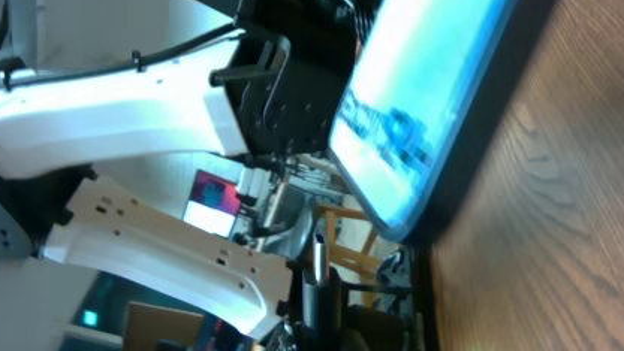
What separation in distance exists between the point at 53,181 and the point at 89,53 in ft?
12.31

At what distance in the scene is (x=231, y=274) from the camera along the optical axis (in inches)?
16.59

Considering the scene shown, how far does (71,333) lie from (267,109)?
4.76 meters

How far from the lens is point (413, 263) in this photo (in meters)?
0.57

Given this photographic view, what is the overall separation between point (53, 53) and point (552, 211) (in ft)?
13.28

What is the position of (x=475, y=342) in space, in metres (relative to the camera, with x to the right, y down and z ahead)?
(0.148, 0.151, 0.430)

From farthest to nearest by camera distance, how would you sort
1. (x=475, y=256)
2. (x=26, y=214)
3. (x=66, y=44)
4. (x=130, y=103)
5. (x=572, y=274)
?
(x=66, y=44)
(x=475, y=256)
(x=26, y=214)
(x=572, y=274)
(x=130, y=103)

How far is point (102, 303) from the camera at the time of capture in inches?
175.21

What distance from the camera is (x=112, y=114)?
12.11 inches

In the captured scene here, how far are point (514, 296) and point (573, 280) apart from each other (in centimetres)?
7.0

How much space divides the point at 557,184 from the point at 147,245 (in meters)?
0.34

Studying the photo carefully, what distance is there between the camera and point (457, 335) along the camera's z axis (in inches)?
18.32

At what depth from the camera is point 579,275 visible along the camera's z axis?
1.080 ft

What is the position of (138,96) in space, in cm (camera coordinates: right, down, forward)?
(-10.5, -4.8, 29.8)

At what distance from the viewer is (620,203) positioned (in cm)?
31.4

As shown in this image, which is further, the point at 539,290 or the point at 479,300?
the point at 479,300

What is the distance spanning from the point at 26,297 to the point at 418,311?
4413mm

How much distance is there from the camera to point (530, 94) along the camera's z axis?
0.49 metres

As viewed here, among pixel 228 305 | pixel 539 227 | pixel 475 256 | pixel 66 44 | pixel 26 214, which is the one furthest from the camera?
pixel 66 44

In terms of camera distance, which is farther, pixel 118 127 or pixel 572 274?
pixel 572 274

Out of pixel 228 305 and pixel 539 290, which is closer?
pixel 539 290

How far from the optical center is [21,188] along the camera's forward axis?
0.36 metres

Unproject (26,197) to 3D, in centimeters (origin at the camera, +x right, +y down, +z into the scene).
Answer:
(-21.0, 1.7, 36.5)
